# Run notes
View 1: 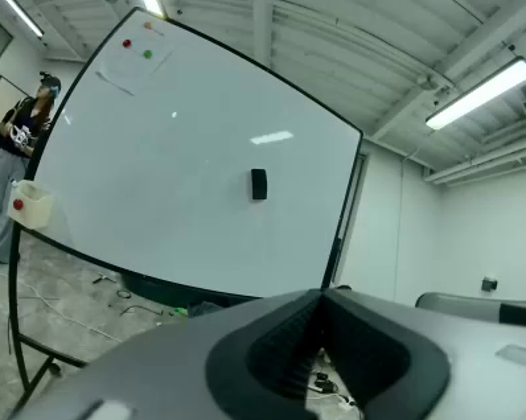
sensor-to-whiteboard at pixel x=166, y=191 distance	62.3 cm
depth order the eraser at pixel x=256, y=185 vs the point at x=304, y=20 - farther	The point at x=304, y=20
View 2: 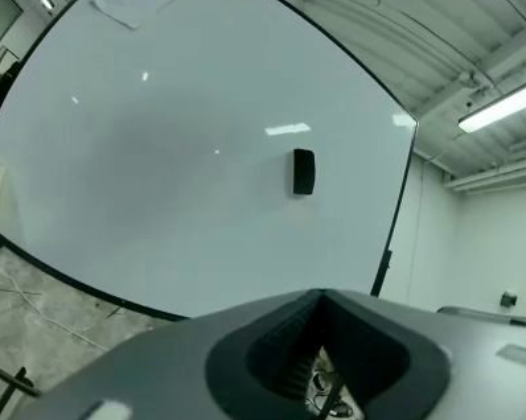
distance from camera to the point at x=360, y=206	52.8 cm
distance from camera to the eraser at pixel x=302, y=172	44.3 cm
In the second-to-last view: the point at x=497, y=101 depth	88.3 cm
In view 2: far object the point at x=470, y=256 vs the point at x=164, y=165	The point at x=470, y=256
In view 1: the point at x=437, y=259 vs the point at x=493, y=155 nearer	The point at x=493, y=155
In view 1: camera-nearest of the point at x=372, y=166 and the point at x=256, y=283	The point at x=256, y=283
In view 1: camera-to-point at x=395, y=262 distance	227.8 cm
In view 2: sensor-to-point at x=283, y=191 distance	45.7 cm
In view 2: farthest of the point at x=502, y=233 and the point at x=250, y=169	The point at x=502, y=233
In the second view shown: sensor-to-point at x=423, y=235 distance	207.6 cm
